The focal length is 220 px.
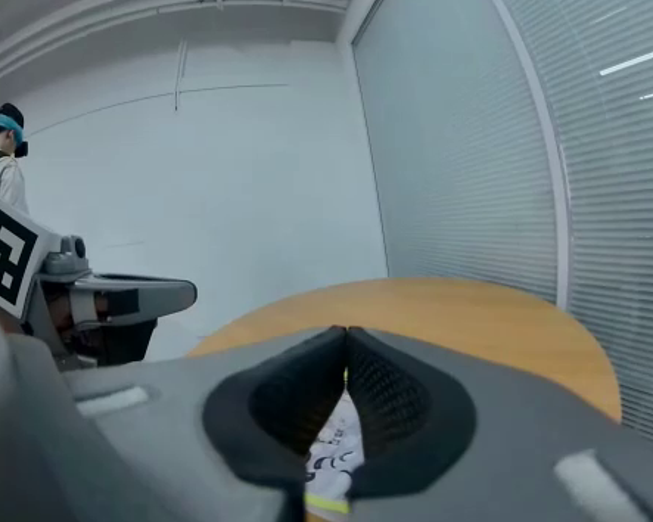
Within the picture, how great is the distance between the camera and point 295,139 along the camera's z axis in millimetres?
1505

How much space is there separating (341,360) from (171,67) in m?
2.316

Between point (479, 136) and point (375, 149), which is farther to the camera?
point (375, 149)

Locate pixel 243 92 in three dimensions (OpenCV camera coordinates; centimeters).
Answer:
(-68.3, -127.5, 138.0)

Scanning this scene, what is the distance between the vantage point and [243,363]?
7.8 cm

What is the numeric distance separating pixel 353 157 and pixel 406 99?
0.699m

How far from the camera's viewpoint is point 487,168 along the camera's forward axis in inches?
24.83

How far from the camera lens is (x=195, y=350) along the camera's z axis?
594 millimetres

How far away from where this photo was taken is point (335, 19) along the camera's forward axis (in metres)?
1.342

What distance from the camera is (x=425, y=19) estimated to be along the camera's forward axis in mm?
593

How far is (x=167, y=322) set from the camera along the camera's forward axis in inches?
57.78

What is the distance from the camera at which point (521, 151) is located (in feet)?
1.594

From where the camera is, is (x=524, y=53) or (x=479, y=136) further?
(x=479, y=136)

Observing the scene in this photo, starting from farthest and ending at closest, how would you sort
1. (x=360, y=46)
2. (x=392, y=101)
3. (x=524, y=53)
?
(x=360, y=46), (x=392, y=101), (x=524, y=53)

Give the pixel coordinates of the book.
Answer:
[335,450]

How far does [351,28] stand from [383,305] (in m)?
2.005

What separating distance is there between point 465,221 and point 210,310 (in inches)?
64.75

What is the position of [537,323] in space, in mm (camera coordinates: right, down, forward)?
(481, 173, 395)
